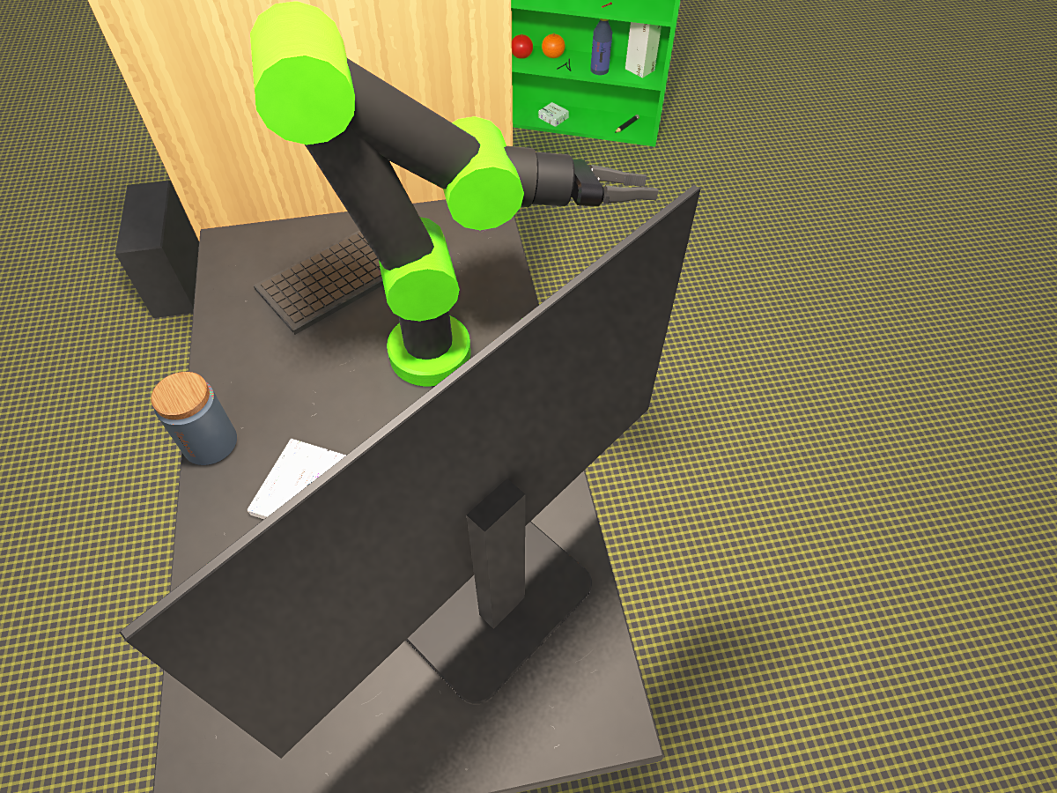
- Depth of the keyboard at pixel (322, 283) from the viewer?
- approx. 1.25 m
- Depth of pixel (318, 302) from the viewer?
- approx. 1.23 m
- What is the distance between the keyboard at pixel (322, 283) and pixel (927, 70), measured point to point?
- approx. 2.84 m
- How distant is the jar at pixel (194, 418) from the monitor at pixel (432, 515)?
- approx. 0.48 m
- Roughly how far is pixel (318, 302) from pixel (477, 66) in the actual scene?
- approx. 0.46 m
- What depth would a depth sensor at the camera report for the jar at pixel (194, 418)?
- approx. 0.98 m
